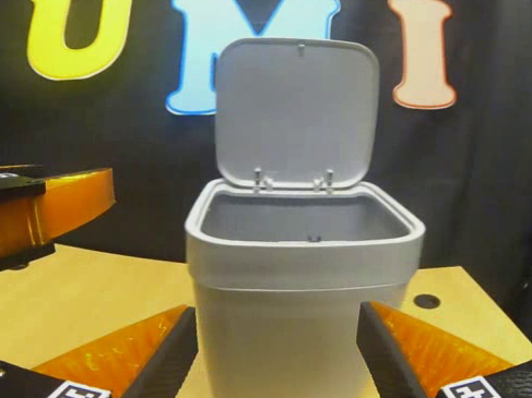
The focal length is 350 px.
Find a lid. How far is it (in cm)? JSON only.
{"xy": [294, 83], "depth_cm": 39.8}
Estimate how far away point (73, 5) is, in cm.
61.7
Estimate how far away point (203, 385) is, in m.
0.35
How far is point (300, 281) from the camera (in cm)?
24.8
